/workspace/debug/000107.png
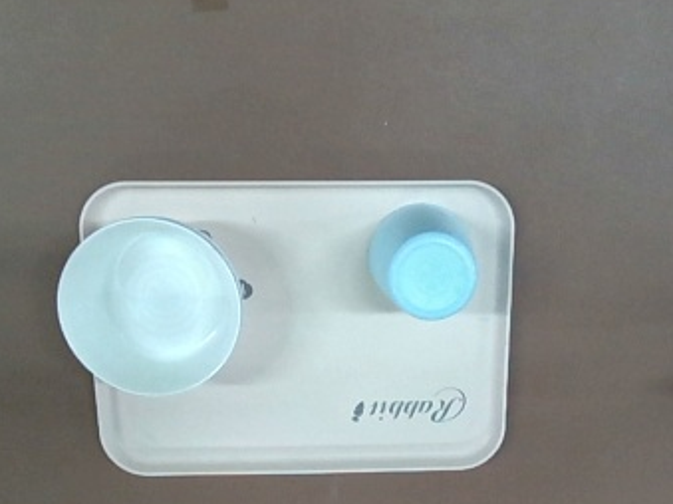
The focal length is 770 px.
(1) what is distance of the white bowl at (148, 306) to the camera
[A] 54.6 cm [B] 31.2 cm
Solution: A
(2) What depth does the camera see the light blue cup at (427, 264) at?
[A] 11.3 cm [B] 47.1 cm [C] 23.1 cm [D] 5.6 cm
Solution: B
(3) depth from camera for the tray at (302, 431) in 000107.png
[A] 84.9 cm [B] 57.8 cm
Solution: B
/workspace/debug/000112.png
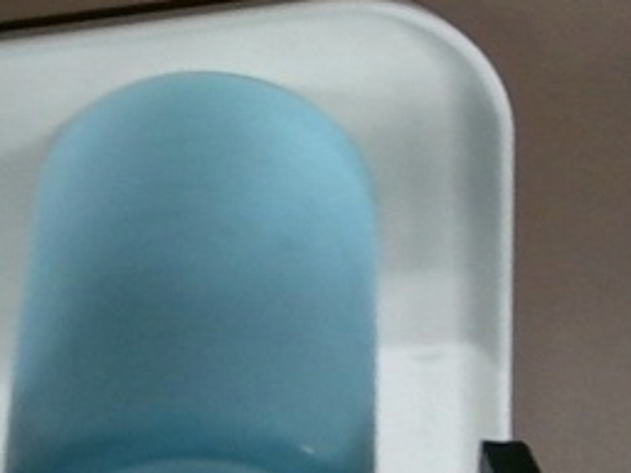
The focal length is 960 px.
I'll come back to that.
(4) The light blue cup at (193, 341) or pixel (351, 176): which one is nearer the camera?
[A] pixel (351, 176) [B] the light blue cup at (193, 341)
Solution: B
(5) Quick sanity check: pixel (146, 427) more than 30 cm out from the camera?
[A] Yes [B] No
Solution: B
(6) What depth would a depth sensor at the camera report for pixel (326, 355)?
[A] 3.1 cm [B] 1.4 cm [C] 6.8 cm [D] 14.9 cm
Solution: D
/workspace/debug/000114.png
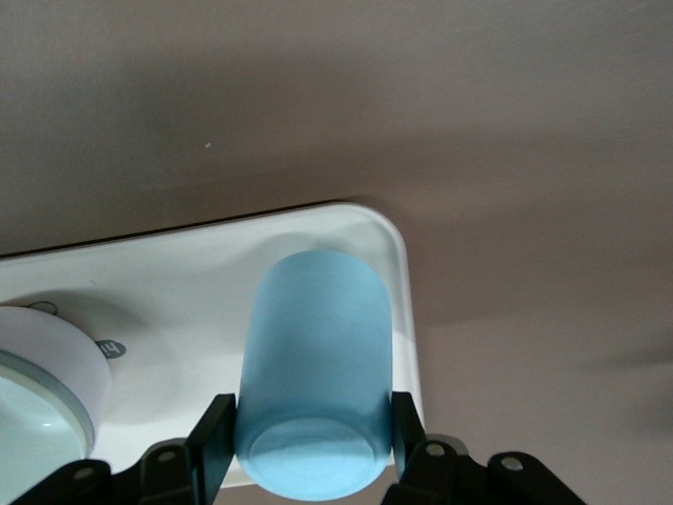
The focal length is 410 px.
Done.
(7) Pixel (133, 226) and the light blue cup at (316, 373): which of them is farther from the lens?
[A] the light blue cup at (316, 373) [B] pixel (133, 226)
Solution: B
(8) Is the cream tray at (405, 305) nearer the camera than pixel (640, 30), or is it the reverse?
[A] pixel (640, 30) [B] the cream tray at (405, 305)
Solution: A
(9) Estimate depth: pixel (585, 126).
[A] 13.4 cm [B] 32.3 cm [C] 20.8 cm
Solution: C
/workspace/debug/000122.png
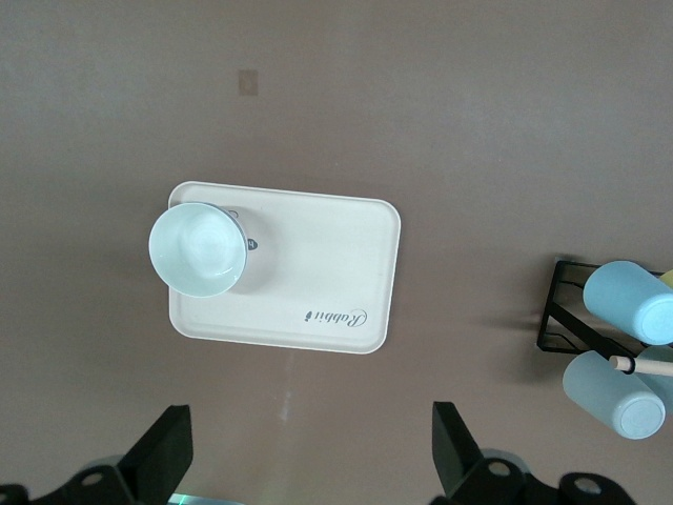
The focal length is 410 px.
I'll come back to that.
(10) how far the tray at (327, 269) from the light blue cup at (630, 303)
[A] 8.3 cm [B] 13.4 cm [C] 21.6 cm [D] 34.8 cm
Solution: D
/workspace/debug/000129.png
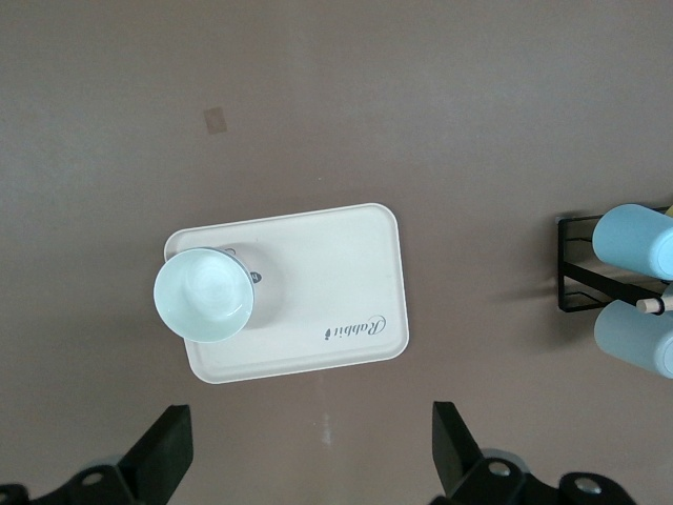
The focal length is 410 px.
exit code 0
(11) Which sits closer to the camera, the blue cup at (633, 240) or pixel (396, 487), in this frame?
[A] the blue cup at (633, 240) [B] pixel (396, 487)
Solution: A
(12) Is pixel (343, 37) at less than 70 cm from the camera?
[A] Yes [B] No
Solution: A
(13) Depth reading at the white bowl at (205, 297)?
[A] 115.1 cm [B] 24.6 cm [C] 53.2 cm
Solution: C
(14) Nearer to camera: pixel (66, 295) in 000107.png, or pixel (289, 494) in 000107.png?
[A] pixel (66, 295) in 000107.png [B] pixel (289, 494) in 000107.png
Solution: A
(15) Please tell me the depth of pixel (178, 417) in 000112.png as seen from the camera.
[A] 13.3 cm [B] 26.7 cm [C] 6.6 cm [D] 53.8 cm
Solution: A
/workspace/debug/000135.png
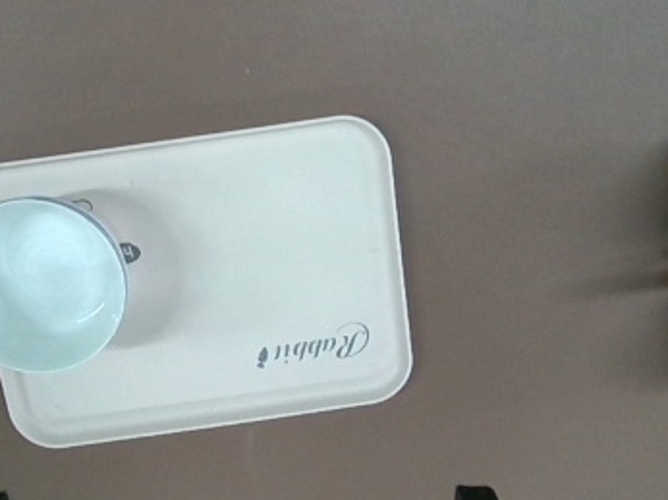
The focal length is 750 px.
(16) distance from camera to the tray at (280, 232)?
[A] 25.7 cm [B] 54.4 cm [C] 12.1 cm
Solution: B
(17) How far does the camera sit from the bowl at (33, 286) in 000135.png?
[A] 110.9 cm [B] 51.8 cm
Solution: B
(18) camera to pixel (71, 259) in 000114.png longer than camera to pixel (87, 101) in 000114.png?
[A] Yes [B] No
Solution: A
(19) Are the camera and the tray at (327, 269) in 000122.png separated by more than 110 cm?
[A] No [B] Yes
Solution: A
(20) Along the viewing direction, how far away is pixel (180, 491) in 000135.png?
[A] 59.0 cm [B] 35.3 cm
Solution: A
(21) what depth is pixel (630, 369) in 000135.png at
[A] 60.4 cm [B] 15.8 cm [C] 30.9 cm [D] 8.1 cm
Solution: A
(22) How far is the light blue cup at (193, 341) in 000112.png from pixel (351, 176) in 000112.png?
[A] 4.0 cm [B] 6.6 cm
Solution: B
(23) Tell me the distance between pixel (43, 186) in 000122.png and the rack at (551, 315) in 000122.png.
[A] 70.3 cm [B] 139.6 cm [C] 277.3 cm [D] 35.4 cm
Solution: A
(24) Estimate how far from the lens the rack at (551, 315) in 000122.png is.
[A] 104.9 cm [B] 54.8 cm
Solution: B
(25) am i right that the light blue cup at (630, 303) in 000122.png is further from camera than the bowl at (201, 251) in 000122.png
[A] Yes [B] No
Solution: B
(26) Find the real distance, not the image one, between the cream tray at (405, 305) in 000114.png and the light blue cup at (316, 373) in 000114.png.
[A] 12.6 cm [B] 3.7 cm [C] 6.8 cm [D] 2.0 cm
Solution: A
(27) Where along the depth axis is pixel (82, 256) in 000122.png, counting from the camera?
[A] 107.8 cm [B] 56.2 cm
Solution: B
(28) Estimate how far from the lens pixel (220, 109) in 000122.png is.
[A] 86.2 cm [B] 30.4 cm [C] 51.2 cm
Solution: C
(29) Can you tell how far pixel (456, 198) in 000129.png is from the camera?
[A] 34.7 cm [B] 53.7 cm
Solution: B
